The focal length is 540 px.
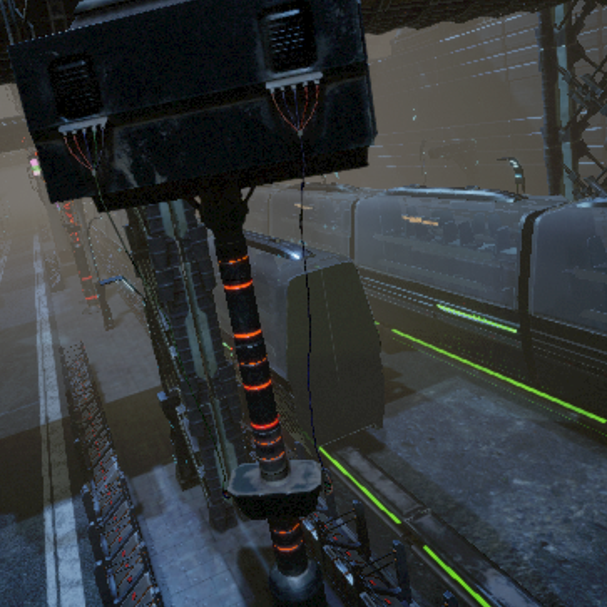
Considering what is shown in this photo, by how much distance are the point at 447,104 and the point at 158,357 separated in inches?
1344

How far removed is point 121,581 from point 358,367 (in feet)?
24.4

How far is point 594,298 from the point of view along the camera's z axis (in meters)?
16.5

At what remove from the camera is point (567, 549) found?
12283 mm

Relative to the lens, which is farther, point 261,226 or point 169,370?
point 261,226

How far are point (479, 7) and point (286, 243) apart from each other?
24.6 feet

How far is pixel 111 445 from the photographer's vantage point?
14.4 metres

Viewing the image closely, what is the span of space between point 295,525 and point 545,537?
9209 mm

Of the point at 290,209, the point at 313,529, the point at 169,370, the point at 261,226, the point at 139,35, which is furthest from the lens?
the point at 261,226

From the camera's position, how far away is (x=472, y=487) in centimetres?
1430

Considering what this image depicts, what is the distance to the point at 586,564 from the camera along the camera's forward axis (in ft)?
39.0

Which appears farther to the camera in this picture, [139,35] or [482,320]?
[482,320]

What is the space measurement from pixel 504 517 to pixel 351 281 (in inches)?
247

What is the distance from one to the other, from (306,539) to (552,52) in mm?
15599

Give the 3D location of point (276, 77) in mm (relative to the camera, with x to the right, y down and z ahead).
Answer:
(-202, -1624, 3705)

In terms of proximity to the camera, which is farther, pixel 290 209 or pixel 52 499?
pixel 290 209

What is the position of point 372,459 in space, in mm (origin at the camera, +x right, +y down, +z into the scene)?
(1784, 4256, 15801)

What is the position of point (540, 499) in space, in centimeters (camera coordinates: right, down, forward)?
(535, 443, 1370)

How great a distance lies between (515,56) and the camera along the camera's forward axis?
109 ft

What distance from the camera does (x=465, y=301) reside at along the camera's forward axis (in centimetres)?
1748

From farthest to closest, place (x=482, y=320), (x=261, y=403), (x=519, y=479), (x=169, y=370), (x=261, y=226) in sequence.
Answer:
(x=261, y=226), (x=482, y=320), (x=519, y=479), (x=169, y=370), (x=261, y=403)

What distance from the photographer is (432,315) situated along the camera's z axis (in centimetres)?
1916

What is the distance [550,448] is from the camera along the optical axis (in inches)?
605
